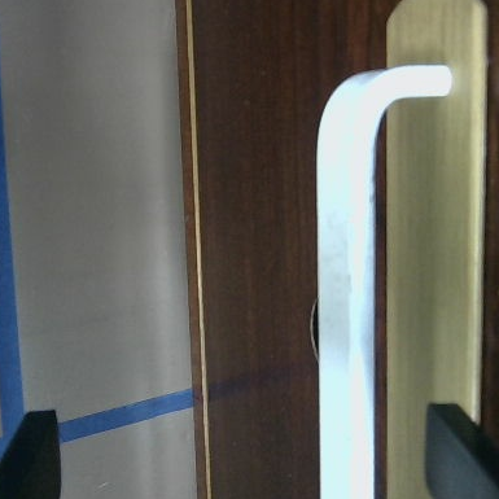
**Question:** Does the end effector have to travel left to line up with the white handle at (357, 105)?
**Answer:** No

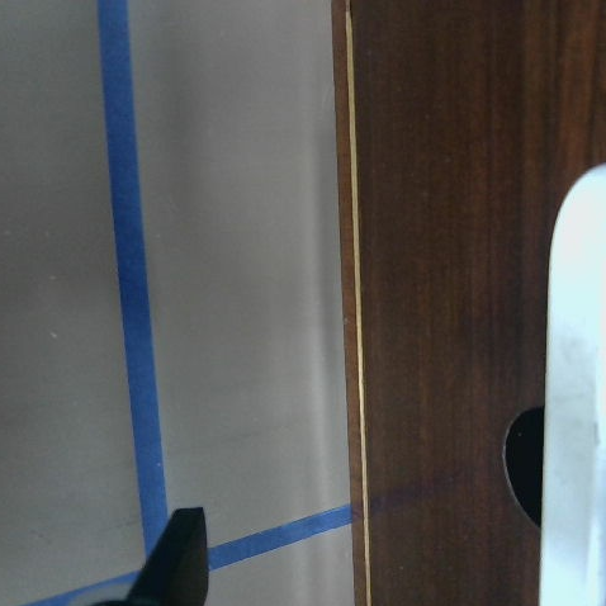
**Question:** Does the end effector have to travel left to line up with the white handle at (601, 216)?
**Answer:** No

